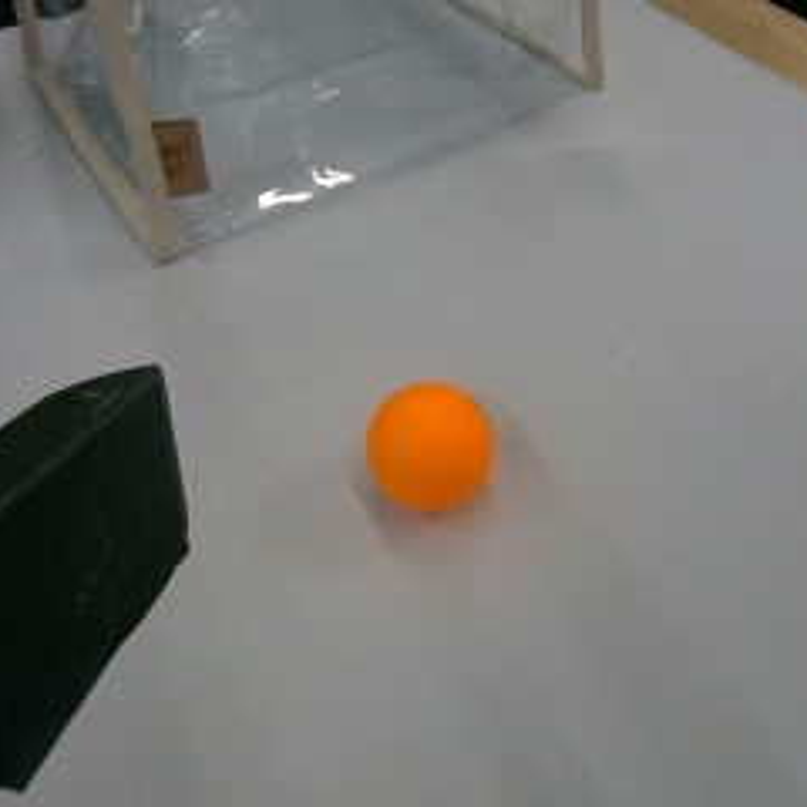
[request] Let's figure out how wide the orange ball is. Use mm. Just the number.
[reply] 38
